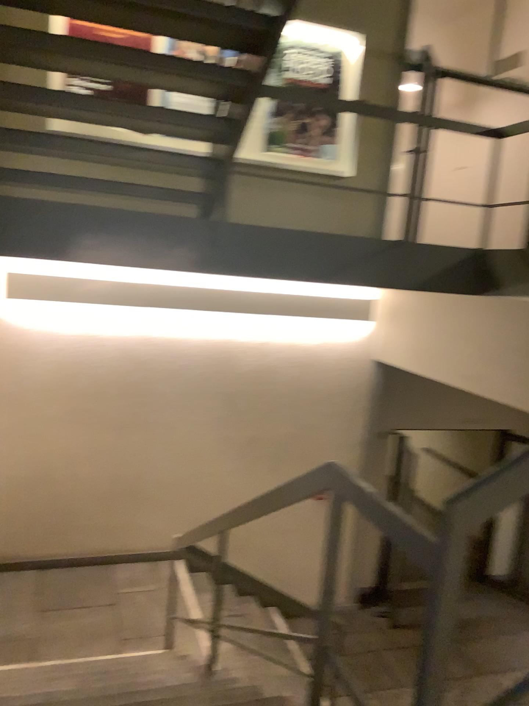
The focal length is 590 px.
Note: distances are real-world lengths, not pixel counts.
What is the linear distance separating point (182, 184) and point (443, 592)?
2.97 m

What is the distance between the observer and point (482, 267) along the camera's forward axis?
14.9ft

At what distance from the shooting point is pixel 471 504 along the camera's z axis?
3.89ft

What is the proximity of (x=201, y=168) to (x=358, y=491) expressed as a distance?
2.42m

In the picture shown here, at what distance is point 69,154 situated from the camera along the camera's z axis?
11.4 feet

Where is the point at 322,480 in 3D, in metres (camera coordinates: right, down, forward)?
(0.20, 0.46, 2.02)

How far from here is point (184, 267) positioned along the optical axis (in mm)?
3918

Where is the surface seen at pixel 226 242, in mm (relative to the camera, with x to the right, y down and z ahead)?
(-252, -689, 3949)

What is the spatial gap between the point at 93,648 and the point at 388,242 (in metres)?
3.76

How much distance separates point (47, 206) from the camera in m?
3.57

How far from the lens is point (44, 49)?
8.90 ft

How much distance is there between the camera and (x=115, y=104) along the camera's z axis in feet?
9.94

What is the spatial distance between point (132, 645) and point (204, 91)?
156 inches

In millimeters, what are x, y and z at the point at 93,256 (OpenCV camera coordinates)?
(-1081, -565, 3742)

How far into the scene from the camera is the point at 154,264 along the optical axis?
12.7 feet

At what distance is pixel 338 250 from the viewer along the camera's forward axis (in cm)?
420

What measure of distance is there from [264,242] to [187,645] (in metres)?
2.99

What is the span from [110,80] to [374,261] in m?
2.20
